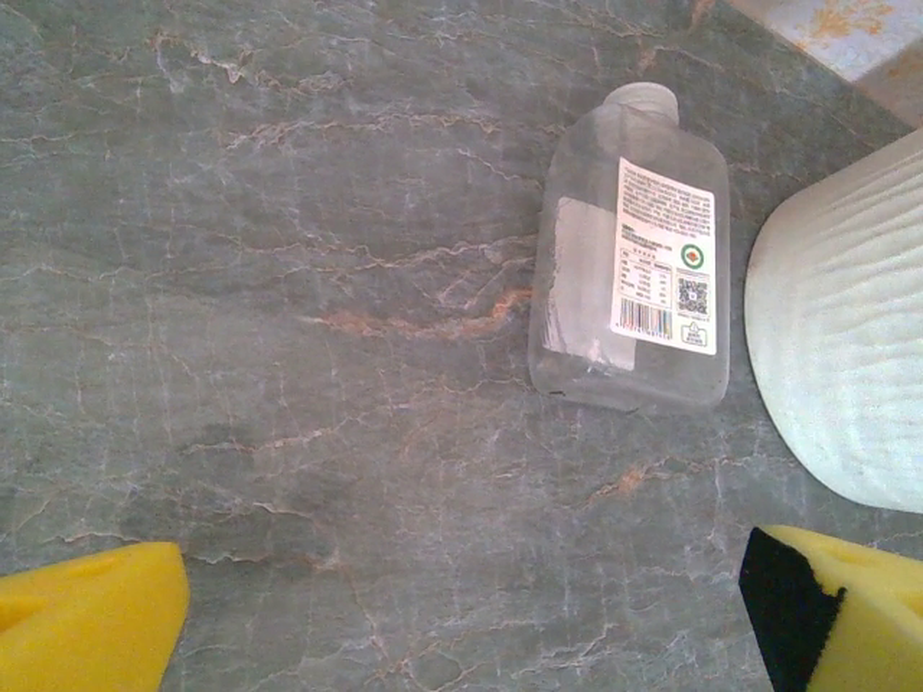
**I need the distance between the fingertips and the flat bottle seen at x=635, y=260.
A) 48 millimeters
B) 97 millimeters
C) 195 millimeters
D) 390 millimeters**
C)

